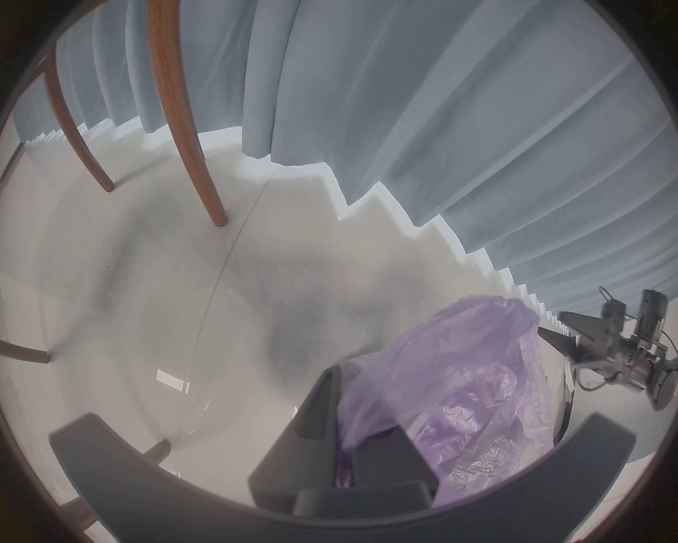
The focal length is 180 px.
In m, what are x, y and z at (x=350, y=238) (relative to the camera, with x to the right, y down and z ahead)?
(0.026, -0.073, 0.401)

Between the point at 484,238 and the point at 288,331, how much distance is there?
550mm

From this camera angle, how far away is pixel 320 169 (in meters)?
0.432

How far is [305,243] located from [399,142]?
10.40 inches

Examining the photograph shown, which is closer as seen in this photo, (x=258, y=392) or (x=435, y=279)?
(x=258, y=392)

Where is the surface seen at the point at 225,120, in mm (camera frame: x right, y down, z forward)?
(-263, -351, 305)

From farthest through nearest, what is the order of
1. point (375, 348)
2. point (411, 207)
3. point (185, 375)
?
1. point (411, 207)
2. point (375, 348)
3. point (185, 375)

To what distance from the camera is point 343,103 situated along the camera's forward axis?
26.4 centimetres

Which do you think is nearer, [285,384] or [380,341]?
[285,384]

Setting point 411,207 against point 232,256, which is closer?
point 232,256

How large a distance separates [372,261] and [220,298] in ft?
1.020

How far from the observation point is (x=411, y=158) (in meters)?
0.359

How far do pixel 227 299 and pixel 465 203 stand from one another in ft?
2.003

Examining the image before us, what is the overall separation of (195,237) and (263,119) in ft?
0.819

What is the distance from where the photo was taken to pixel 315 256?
1.178ft

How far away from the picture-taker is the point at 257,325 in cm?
28.5

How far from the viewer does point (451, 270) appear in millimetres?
493

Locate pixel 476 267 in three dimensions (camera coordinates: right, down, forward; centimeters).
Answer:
(48.4, -1.6, 55.0)

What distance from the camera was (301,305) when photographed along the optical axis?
1.051 feet

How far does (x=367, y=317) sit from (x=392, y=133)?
12.83 inches

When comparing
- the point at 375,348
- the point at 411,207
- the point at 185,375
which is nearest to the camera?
the point at 185,375

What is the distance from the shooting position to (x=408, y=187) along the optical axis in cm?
40.9

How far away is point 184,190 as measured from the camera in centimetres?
29.7
